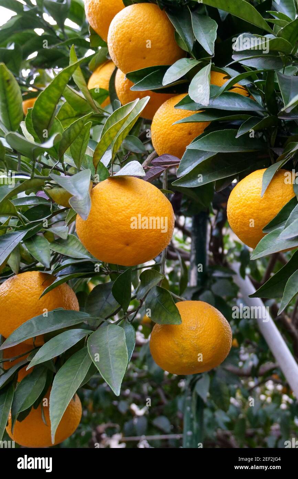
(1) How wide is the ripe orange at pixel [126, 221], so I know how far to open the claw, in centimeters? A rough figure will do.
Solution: Around 8 cm
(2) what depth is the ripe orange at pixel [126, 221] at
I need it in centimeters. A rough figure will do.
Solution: Around 57 cm
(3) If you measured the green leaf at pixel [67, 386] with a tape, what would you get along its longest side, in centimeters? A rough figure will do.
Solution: Around 8 cm
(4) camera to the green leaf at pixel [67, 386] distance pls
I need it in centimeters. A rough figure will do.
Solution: Around 56 cm
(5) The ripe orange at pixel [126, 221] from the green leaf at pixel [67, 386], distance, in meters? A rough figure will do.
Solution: Around 0.15 m
